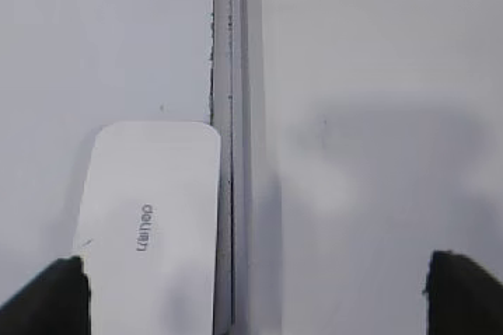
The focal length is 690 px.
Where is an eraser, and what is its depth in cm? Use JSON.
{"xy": [154, 251], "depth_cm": 28.7}
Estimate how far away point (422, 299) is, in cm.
32.2
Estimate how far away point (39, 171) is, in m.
0.353
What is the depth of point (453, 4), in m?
0.440
